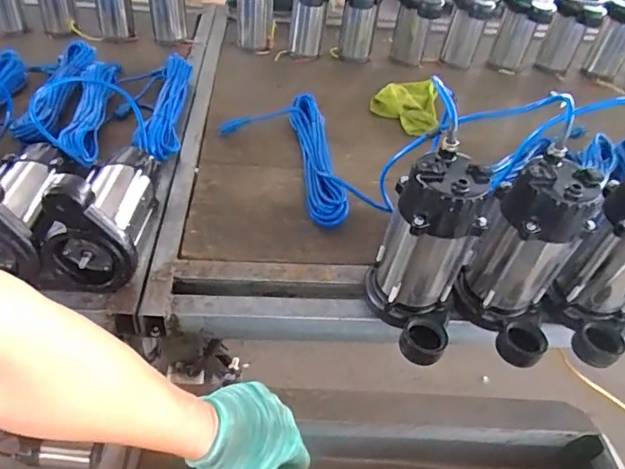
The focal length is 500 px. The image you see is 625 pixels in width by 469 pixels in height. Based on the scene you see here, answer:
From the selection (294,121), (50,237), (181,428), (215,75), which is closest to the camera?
(181,428)

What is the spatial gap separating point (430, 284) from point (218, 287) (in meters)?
0.300

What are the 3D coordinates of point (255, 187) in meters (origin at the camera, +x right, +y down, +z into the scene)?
(-0.104, -0.085, 0.897)

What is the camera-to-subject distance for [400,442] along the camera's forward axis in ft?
2.070

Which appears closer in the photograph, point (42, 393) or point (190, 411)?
point (42, 393)

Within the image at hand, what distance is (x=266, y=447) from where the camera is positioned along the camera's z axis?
469mm

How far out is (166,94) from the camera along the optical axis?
1.031 meters

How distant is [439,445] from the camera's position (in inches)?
25.26

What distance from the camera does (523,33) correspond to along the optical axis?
53.11 inches

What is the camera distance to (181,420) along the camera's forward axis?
424 millimetres

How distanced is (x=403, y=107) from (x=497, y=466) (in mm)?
723

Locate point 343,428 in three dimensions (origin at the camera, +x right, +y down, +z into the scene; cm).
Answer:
(3.6, 23.1, 60.0)

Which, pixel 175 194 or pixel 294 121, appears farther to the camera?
pixel 294 121

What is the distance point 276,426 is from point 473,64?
1.215 meters

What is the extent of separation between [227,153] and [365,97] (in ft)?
1.371

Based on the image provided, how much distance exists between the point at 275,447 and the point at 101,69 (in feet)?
3.045

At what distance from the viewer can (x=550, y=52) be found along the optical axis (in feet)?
4.567

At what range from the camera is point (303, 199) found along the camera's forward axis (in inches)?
34.72

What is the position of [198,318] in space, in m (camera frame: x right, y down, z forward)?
(-0.158, 0.117, 0.684)

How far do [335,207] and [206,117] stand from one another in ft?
1.281

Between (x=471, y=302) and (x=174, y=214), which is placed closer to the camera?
(x=471, y=302)

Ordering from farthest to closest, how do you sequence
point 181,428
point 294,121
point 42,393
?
1. point 294,121
2. point 181,428
3. point 42,393

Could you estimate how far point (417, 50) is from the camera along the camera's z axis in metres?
1.346
